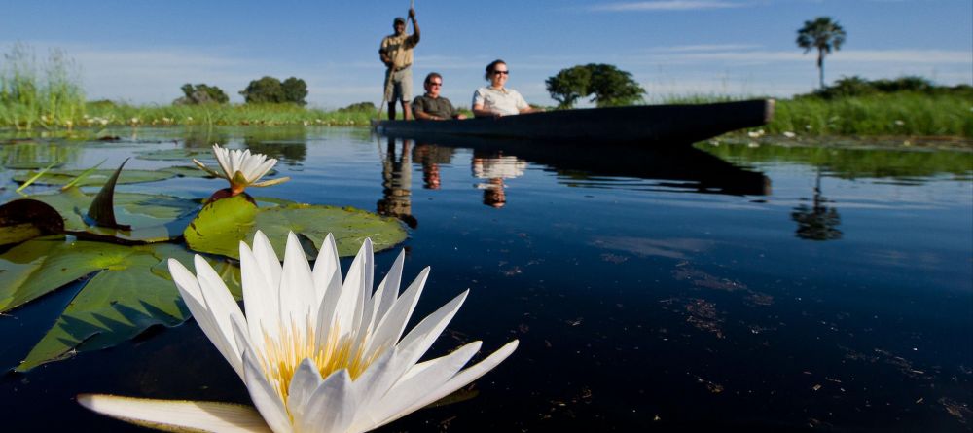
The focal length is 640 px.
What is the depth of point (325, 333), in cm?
23.3
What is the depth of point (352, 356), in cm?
23.2
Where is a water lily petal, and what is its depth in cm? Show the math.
Position in the image: (457, 381)
Endpoints: (376, 426), (518, 342)
Size in the image = sqrt((518 - 376)^2 + (426 - 342)^2) = 165 px
Physical size ≈ 5.6 cm
Distance from the camera = focal length * physical size / size in the image = 640 * 5.6 / 165 = 21.7 cm
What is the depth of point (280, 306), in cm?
23.3
